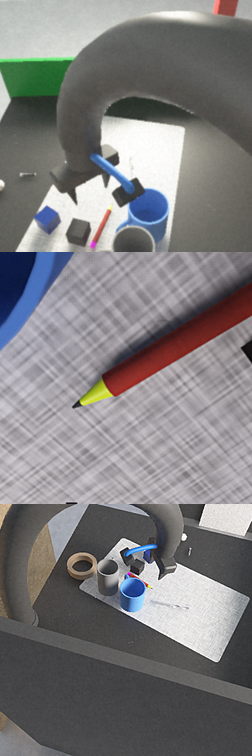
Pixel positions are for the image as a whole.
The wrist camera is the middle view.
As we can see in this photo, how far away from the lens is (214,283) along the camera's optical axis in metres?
0.152

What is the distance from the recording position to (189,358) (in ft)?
0.543

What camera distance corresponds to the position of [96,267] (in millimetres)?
149

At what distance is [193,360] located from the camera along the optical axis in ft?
0.544

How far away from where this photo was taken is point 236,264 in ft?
0.488

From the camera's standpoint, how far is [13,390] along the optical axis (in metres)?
0.172

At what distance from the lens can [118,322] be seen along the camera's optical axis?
159 millimetres

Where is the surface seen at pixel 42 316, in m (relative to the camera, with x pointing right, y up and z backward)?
(-0.033, 0.024, -0.158)

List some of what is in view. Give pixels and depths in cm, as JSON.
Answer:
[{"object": "pen", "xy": [200, 330], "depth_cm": 14.9}]

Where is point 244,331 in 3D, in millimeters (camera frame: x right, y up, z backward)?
(48, 19, -160)

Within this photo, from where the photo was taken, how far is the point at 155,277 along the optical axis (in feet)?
0.495
